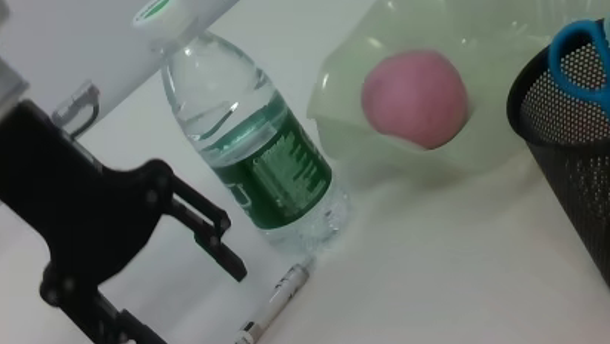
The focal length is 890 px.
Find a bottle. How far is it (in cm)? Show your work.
Location: (231, 114)
Edges: (149, 3), (328, 241)
Apparent size = √((328 - 149)² + (241 - 3)²) = 298 px
Physical size ≈ 18.0 cm
Depth = focal length · physical size / apparent size = 890 · 18.0 / 298 = 53.8 cm
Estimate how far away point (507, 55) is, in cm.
59.4
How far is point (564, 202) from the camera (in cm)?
36.8
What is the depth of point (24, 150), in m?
0.435
